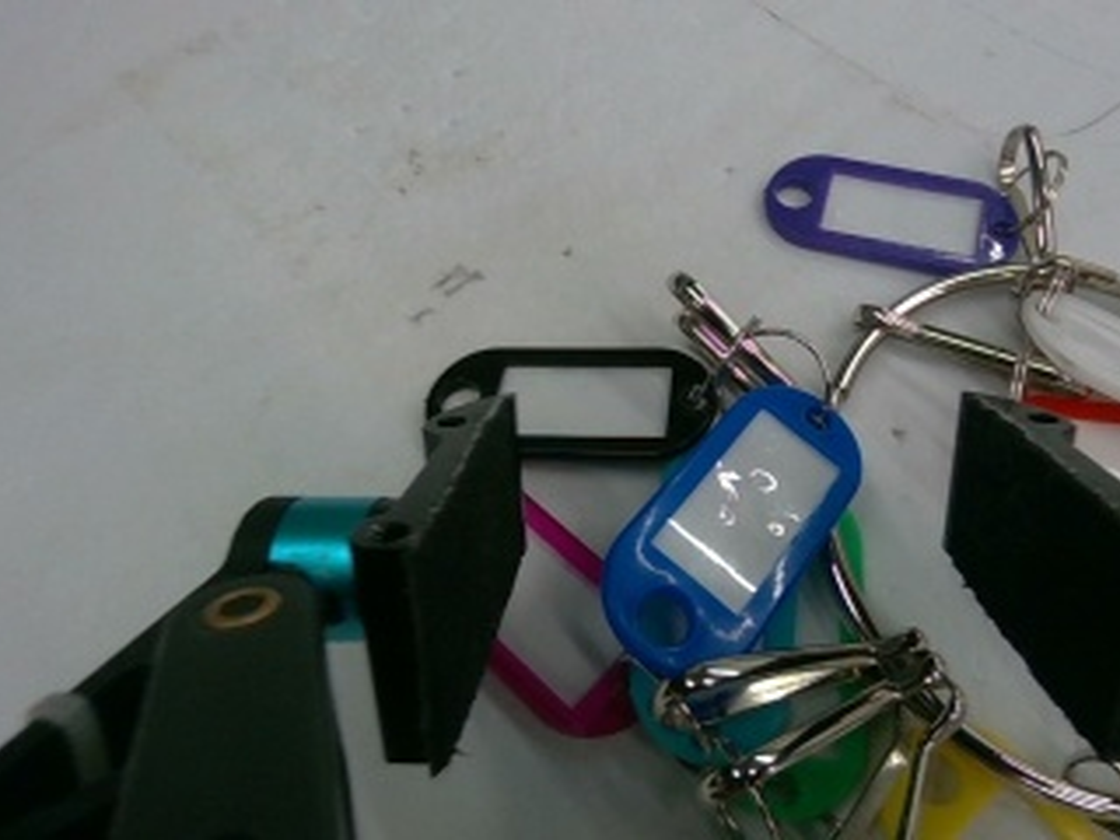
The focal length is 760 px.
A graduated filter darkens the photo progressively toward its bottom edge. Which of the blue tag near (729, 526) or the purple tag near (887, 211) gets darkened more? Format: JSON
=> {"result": "the blue tag"}
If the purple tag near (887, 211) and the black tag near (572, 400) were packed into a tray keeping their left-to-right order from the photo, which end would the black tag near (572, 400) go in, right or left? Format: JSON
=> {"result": "left"}
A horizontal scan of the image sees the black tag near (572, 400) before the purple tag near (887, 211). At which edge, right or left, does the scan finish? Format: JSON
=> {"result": "right"}
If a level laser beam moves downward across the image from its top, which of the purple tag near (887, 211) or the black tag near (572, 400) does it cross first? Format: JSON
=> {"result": "the purple tag"}
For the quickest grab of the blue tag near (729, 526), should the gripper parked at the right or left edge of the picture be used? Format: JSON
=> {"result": "right"}
